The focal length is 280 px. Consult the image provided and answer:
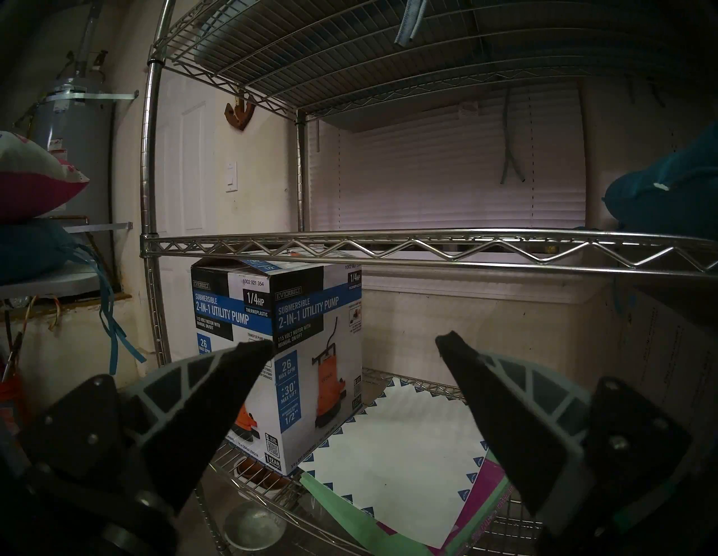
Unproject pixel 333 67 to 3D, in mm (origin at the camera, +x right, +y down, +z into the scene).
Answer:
(-45, -432, 533)

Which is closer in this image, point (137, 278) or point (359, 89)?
point (359, 89)

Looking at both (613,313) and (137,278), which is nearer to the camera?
(613,313)

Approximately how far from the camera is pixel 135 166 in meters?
1.501

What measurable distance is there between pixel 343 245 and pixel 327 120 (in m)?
0.693

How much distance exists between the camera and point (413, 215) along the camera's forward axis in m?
0.804

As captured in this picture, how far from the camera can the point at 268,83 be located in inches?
23.24

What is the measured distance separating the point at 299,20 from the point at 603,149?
0.683 m

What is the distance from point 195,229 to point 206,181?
0.247m

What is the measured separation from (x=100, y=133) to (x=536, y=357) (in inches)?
105.21

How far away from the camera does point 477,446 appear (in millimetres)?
399

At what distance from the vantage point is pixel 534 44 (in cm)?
40.4

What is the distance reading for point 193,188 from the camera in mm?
1236

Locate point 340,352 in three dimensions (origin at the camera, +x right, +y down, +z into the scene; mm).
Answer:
(-27, 151, 503)

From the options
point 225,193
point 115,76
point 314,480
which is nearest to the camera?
point 314,480

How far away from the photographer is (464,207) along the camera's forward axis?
72.7cm

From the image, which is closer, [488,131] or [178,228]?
[488,131]

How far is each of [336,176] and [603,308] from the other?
842mm

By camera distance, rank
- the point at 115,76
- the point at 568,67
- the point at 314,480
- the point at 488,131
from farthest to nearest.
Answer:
the point at 115,76 → the point at 488,131 → the point at 568,67 → the point at 314,480

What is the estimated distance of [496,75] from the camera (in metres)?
0.546

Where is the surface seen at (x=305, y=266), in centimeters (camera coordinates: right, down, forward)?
(-7.5, -0.8, 41.4)

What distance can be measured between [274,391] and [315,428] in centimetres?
13.9

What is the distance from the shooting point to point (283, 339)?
14.73 inches
